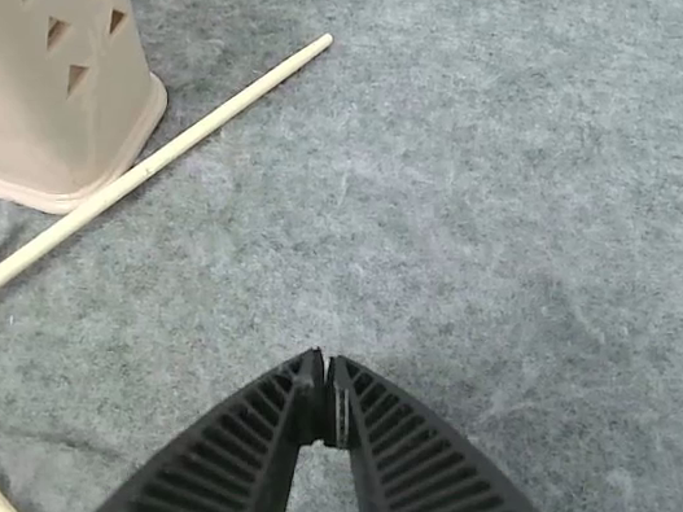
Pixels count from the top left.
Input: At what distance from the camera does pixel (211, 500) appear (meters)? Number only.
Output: 0.087
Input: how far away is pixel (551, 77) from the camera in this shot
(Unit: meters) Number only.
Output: 0.260
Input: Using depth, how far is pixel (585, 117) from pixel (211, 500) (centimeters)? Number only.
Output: 22.3
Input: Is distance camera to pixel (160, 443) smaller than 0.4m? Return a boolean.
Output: true
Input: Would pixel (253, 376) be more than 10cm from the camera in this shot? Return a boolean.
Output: true
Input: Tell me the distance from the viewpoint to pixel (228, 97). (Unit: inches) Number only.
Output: 9.7
